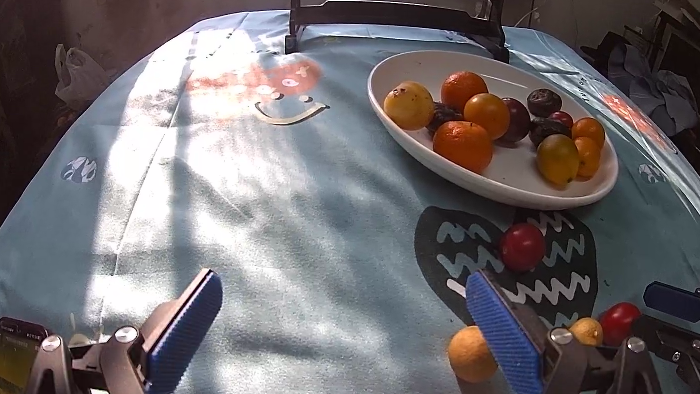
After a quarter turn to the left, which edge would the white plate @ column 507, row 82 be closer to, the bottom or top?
top
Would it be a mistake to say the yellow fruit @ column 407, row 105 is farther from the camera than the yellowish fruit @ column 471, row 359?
no
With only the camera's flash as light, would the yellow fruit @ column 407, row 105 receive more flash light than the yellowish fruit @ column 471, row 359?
no
